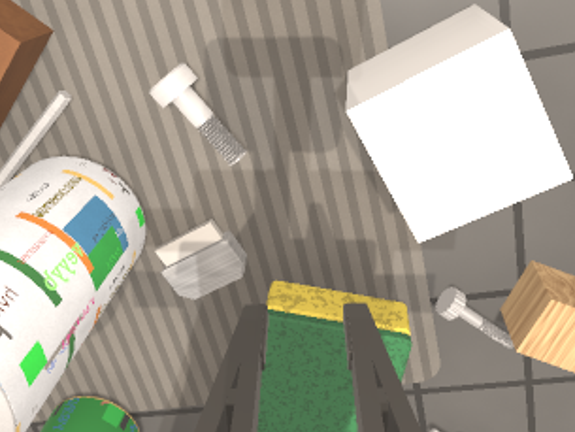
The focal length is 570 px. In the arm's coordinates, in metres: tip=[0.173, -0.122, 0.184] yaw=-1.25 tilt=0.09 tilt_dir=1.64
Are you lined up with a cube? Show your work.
Cube: pixel (455, 123)
Spot straight below the gripper: (330, 119)
Gap right in the image ~ 0.042 m
Gap up in the image ~ 0.018 m
Image right, in the arm's axes = (cos(yaw), sin(yaw)) = (cos(-1.25), sin(-1.25)) = (0.315, -0.949)
Image up, in the arm's axes = (-sin(yaw), cos(yaw)) = (0.949, 0.315)
Move = gap right * image right + gap up * image up = 0.042 * (0.315, -0.949) + 0.018 * (0.949, 0.315) = (0.030, -0.034) m
New position = tip + move = (0.173, -0.122) + (0.030, -0.034) = (0.203, -0.156) m
Length of the move = sqrt(0.030**2 + (-0.034)**2) = 0.045 m
Lined up (within 0.02 m)? 0.045 >= 0.02, so no
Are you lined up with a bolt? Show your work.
Bolt: pixel (197, 112)
Spot straight below the gripper: (330, 119)
Gap right in the image ~ -0.053 m
Gap up in the image ~ 0.007 m
Image right, in the arm's axes = (cos(yaw), sin(yaw)) = (cos(-1.25), sin(-1.25)) = (0.315, -0.949)
Image up, in the arm's axes = (-sin(yaw), cos(yaw)) = (0.949, 0.315)
Move = gap right * image right + gap up * image up = -0.053 * (0.315, -0.949) + 0.007 * (0.949, 0.315) = (-0.010, 0.053) m
New position = tip + move = (0.173, -0.122) + (-0.010, 0.053) = (0.163, -0.069) m
Length of the move = sqrt((-0.010)**2 + 0.053**2) = 0.054 m
Lined up (within 0.02 m)? 0.054 >= 0.02, so no
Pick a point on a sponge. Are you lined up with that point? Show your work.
Sponge: pixel (317, 387)
Spot straight below the gripper: (330, 119)
Gap right in the image ~ -0.004 m
Gap up in the image ~ -0.120 m
Image right, in the arm's axes = (cos(yaw), sin(yaw)) = (cos(-1.25), sin(-1.25)) = (0.315, -0.949)
Image up, in the arm's axes = (-sin(yaw), cos(yaw)) = (0.949, 0.315)
Move = gap right * image right + gap up * image up = -0.004 * (0.315, -0.949) + (-0.120) * (0.949, 0.315) = (-0.115, -0.034) m
New position = tip + move = (0.173, -0.122) + (-0.115, -0.034) = (0.058, -0.156) m
Length of the move = sqrt((-0.115)**2 + (-0.034)**2) = 0.120 m
Lined up (within 0.02 m)? 0.120 >= 0.02, so no
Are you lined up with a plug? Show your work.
Plug: pixel (202, 261)
Spot straight below the gripper: (330, 119)
Gap right in the image ~ -0.059 m
Gap up in the image ~ -0.067 m
Image right, in the arm's axes = (cos(yaw), sin(yaw)) = (cos(-1.25), sin(-1.25)) = (0.315, -0.949)
Image up, in the arm's axes = (-sin(yaw), cos(yaw)) = (0.949, 0.315)
Move = gap right * image right + gap up * image up = -0.059 * (0.315, -0.949) + (-0.067) * (0.949, 0.315) = (-0.082, 0.035) m
New position = tip + move = (0.173, -0.122) + (-0.082, 0.035) = (0.091, -0.087) m
Length of the move = sqrt((-0.082)**2 + 0.035**2) = 0.089 m
Lined up (within 0.02 m)? 0.089 >= 0.02, so no
